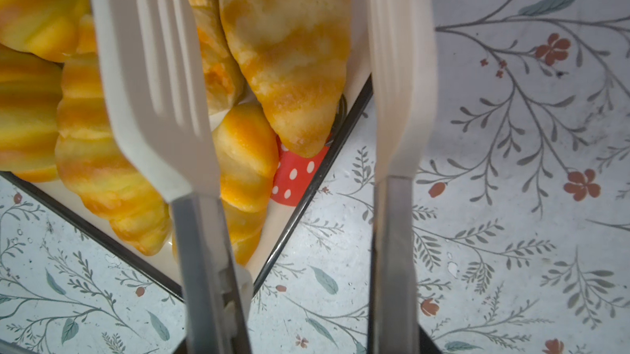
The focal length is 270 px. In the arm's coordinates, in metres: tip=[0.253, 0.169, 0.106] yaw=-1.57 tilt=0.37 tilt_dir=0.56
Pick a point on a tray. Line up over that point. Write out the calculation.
Tray: at (304, 191)
Spot straight below the gripper: (332, 213)
Gap right in the image ≈ -0.017 m
Gap up in the image ≈ 0.018 m
Image right, in the arm's axes = (cos(yaw), sin(yaw)) = (cos(-1.57), sin(-1.57)) = (0.001, -1.000)
Image up, in the arm's axes = (-sin(yaw), cos(yaw)) = (1.000, 0.001)
Move = gap right × image right + gap up × image up = -0.017 × (0.001, -1.000) + 0.018 × (1.000, 0.001) = (0.018, 0.017) m
New position = tip + move = (0.253, 0.169) + (0.018, 0.017) = (0.271, 0.186) m
Distance to move = √(0.018² + 0.017²) = 0.025 m
Lined up already (within 0.02 m)? 0.025 ≥ 0.02, so no
